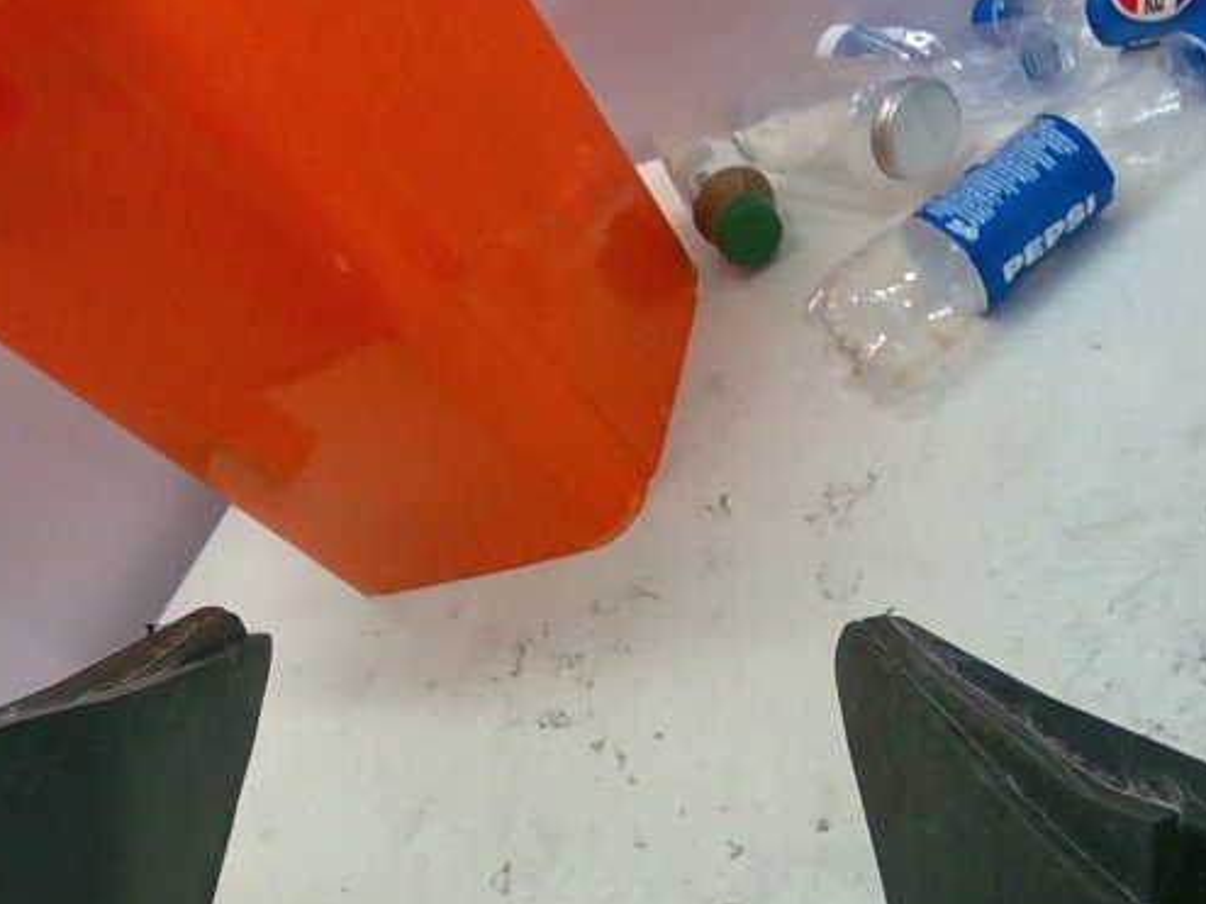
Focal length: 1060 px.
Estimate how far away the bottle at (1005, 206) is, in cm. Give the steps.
True size ~ 5.4 cm
Edge pixels: (974, 167), (1047, 258)
Apparent size = sqrt((1047 - 974)**2 + (258 - 167)**2) = 117 px
Distance from the camera = focal length * true size / apparent size = 1060 * 5.4 / 117 = 48.9 cm
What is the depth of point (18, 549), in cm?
81.4
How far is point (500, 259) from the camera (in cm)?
50.3
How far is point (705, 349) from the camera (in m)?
0.63
